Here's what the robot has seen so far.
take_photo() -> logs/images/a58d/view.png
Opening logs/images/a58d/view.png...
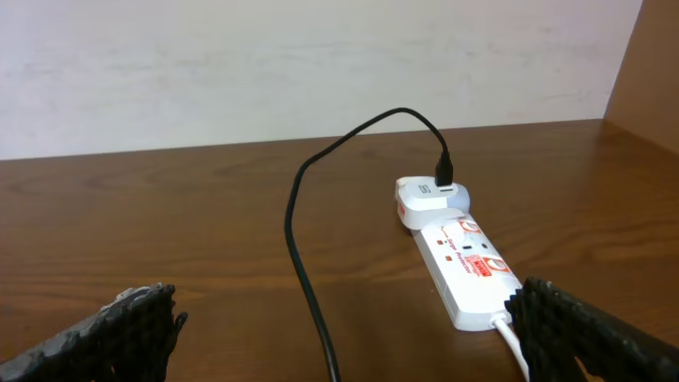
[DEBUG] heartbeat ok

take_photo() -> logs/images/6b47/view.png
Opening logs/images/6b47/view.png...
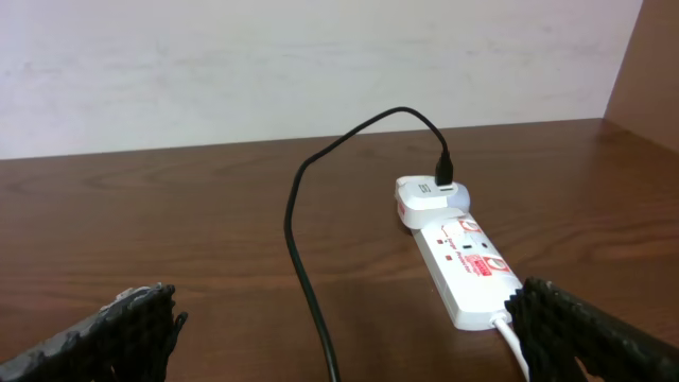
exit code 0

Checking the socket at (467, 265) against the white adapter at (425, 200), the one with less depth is the socket.
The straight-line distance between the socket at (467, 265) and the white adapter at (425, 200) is 8 cm.
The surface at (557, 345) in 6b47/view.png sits 7 cm from the camera.
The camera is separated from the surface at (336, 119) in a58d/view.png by 61 cm.
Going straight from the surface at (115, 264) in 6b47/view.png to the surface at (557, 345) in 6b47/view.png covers 40 cm.
